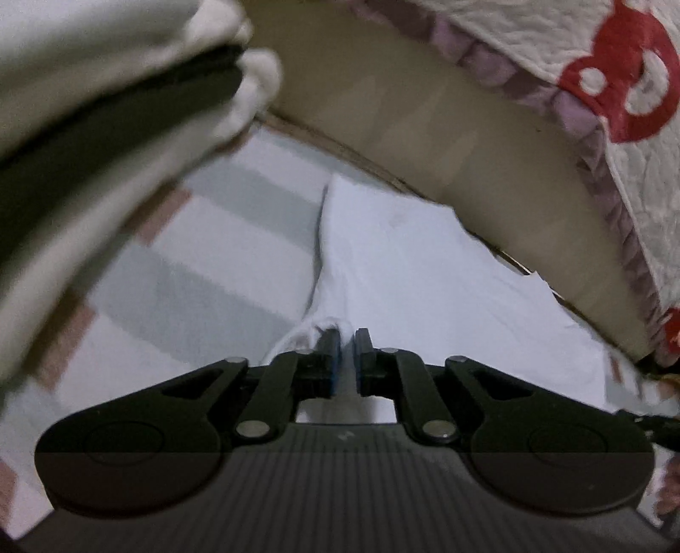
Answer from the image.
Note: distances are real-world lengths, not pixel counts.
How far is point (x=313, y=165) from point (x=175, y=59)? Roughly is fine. approx 21 cm
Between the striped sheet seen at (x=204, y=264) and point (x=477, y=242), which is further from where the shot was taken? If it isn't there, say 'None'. I think point (x=477, y=242).
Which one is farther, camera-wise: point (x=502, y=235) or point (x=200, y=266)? I think point (x=502, y=235).
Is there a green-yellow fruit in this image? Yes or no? No.
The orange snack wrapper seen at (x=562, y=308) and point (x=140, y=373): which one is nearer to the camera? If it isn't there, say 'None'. None
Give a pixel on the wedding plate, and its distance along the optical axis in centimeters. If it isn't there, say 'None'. None
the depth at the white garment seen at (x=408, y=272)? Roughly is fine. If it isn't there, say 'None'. That's 29 cm.
